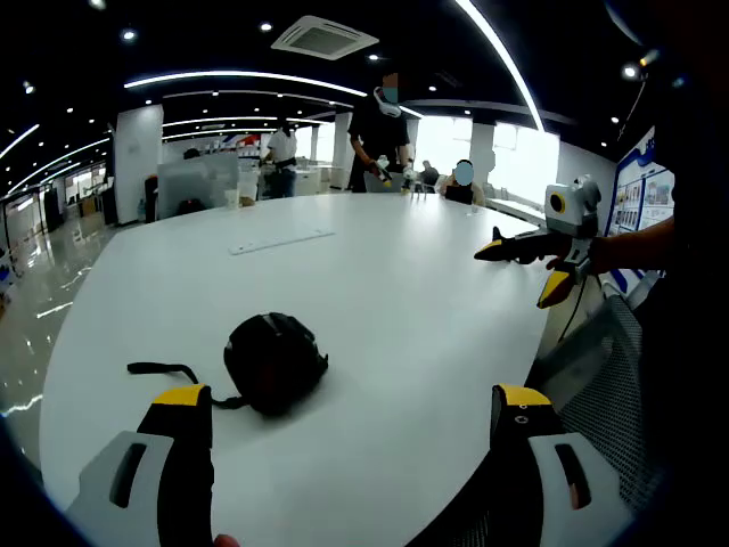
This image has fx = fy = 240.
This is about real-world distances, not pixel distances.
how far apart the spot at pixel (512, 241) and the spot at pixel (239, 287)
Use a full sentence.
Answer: In the real scene, the spot at pixel (512, 241) and the spot at pixel (239, 287) are separated by 438 mm, point to point.
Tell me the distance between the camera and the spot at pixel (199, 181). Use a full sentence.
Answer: The image puts the spot at pixel (199, 181) at a depth of 911 mm.
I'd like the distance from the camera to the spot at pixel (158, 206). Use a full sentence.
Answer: Seen from the camera, the spot at pixel (158, 206) lies at a depth of 809 mm.
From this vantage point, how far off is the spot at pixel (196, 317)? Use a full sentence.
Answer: The distance from the camera to the spot at pixel (196, 317) is 303 mm.
